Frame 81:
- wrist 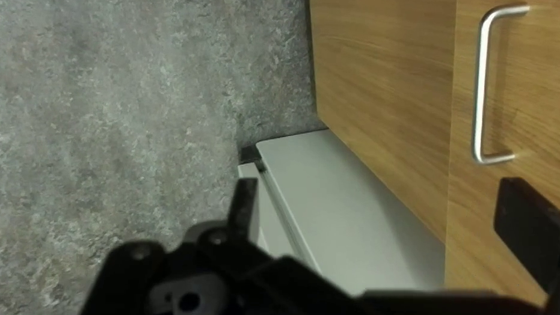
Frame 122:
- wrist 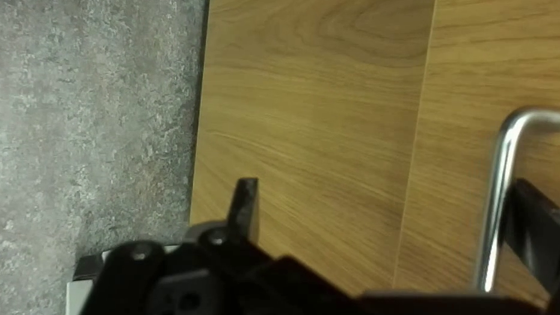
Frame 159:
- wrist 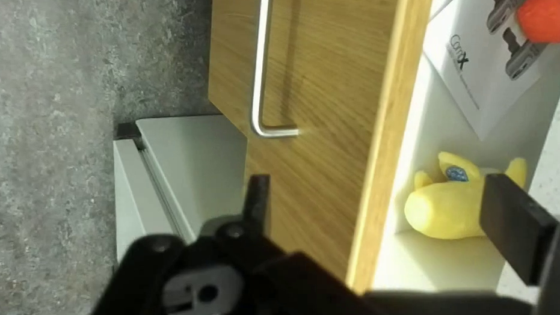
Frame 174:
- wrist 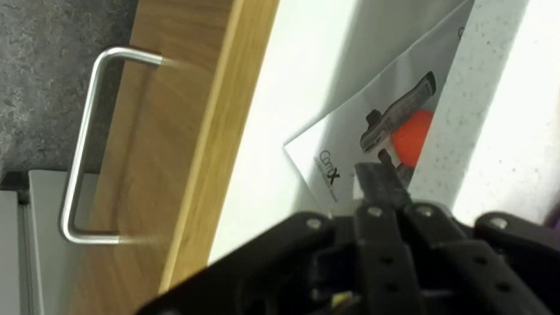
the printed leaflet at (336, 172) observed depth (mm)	367
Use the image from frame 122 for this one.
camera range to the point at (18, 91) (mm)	756
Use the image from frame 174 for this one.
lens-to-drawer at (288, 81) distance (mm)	317
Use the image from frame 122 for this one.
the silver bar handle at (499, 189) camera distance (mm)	153
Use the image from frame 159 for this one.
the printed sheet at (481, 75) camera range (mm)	379
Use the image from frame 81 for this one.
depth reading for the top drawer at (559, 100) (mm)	264
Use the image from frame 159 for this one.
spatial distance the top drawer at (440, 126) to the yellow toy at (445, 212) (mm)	75
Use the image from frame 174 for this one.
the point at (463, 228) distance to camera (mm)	125
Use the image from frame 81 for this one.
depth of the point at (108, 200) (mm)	1072
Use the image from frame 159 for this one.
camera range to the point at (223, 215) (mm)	653
